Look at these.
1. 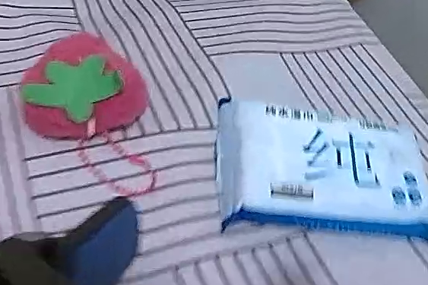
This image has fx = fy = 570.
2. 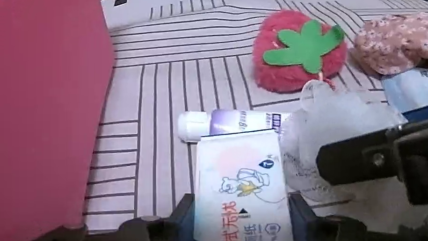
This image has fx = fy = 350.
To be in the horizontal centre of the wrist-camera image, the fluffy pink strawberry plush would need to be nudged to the left.
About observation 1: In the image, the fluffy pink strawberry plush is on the left.
